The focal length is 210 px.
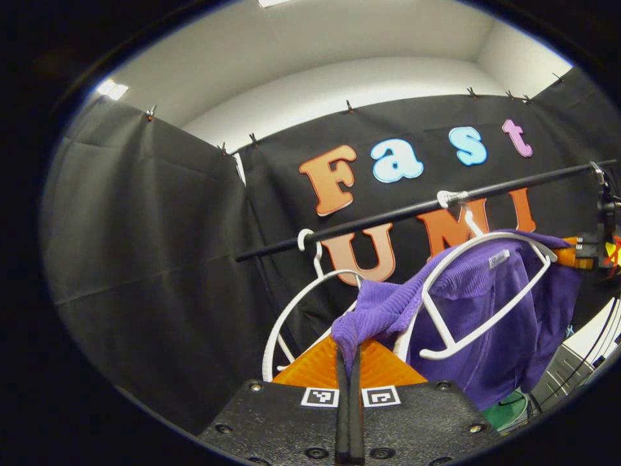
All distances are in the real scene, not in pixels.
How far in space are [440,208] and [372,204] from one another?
0.609m

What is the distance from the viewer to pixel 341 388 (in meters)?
0.066

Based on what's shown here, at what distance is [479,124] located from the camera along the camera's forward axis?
0.660m

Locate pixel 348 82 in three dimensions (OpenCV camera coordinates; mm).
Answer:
(235, -1426, 1267)

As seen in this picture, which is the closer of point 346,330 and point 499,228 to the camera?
point 346,330

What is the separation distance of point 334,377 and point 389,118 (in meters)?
1.076

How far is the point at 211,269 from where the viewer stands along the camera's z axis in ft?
1.956

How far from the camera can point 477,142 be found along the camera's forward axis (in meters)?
0.683

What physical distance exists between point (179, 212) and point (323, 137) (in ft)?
2.375

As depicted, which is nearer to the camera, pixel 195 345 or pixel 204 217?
pixel 195 345

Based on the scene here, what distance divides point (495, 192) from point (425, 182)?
645 mm

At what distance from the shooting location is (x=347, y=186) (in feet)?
2.841

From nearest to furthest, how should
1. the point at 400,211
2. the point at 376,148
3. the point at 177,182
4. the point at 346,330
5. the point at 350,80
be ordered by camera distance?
the point at 346,330 → the point at 400,211 → the point at 177,182 → the point at 376,148 → the point at 350,80

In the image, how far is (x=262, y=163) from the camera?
97.1 cm

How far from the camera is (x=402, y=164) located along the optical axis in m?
0.804

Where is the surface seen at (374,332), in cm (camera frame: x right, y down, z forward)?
(3.8, 7.2, 11.2)

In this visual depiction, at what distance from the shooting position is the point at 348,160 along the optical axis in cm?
86.1

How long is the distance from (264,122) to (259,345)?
1.623 meters

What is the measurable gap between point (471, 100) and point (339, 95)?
98.7cm

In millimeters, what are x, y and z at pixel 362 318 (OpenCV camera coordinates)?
(32, 63, 119)

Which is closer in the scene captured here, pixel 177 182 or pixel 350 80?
pixel 177 182

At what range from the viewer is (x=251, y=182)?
97.5cm

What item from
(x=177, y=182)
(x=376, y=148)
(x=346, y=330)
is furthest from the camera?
(x=376, y=148)
